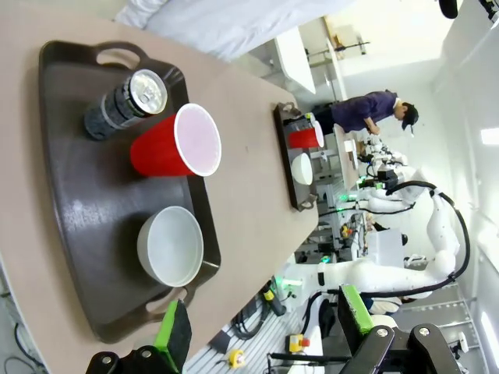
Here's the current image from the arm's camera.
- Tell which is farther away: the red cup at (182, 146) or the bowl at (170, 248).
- the bowl
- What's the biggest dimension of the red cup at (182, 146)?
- 12.0 cm
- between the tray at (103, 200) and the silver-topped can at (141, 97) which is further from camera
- the tray
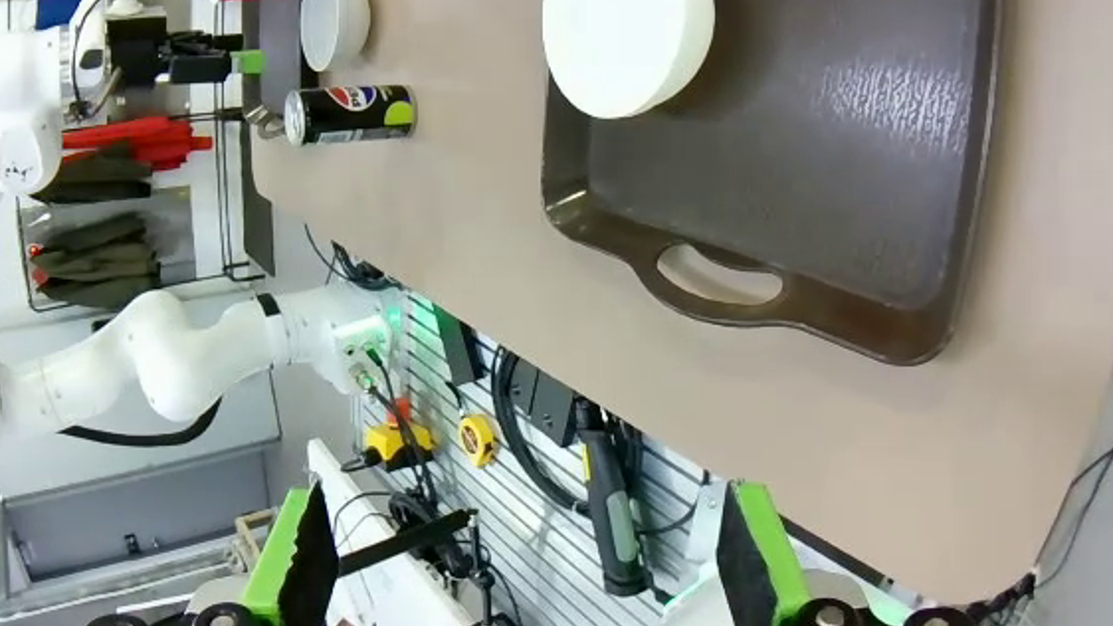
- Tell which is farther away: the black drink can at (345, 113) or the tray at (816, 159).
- the black drink can
